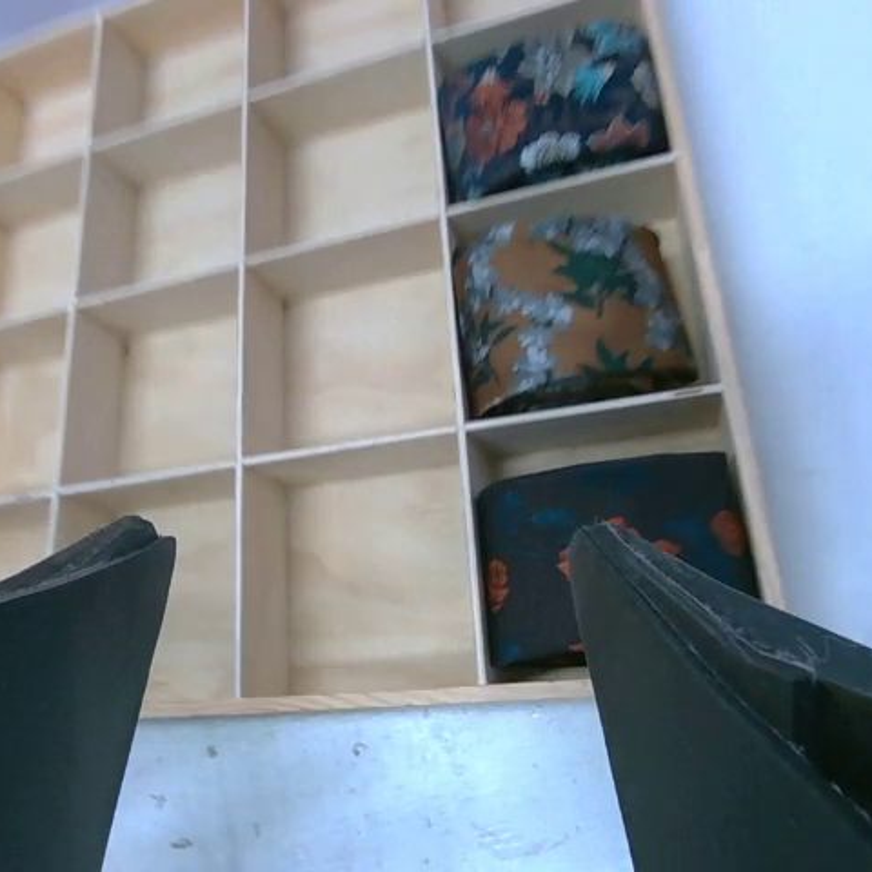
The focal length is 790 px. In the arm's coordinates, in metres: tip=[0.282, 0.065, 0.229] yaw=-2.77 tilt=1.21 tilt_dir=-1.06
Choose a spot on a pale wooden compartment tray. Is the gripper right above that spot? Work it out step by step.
Pale wooden compartment tray: pixel (191, 373)
Going straight down, the gripper lands at: (529, 612)
Gap right in the image ~ -0.198 m
Gap up in the image ~ 0.148 m
Image right, in the arm's axes = (cos(yaw), sin(yaw)) = (cos(-2.77), sin(-2.77)) = (-0.932, -0.363)
Image up, in the arm's axes = (-sin(yaw), cos(yaw)) = (0.363, -0.932)
Move = gap right * image right + gap up * image up = -0.198 * (-0.932, -0.363) + 0.148 * (0.363, -0.932) = (0.238, -0.066) m
Target = tip + move = (0.282, 0.065) + (0.238, -0.066) = (0.520, -0.001) m
Length of the move = sqrt(0.238**2 + (-0.066)**2) = 0.247 m
Lined up (within 0.02 m)? 0.247 >= 0.02, so no
